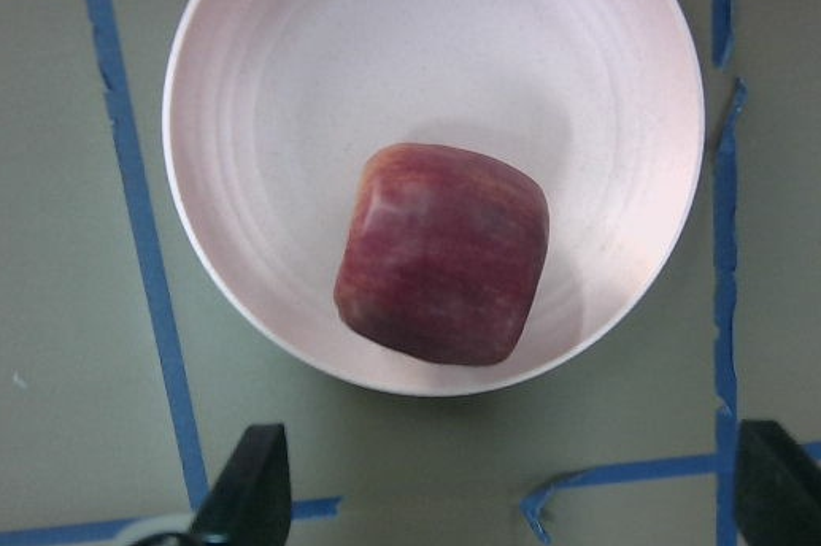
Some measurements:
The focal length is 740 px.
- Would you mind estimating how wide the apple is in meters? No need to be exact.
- Around 0.06 m.
